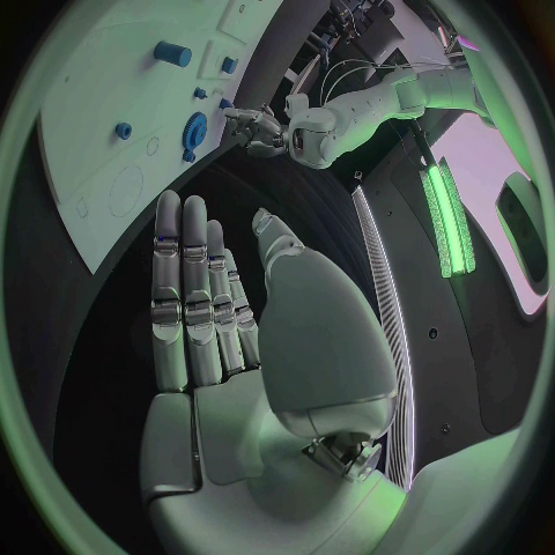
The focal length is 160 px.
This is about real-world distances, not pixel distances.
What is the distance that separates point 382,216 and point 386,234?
0.314m

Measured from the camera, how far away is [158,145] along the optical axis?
16.2cm

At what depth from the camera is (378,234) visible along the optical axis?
1.848 metres

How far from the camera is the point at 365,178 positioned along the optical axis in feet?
8.274

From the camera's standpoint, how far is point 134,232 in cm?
22.0

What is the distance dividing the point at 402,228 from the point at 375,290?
0.722 m

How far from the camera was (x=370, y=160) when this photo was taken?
2258 mm

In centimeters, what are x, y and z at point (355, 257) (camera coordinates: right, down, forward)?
(93.3, -18.7, 161.1)

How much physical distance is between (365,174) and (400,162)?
2.760 feet

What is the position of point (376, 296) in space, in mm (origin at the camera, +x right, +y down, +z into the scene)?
(1189, 172, 1557)

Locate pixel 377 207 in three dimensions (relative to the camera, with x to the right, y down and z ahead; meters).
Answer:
(1.628, -0.879, 2.013)

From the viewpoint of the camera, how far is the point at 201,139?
0.780ft

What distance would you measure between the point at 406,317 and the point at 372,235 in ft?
3.716

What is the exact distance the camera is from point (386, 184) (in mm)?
1924

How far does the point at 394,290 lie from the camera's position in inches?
52.67

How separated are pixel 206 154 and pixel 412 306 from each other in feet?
5.692

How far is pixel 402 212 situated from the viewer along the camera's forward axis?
1.510 meters
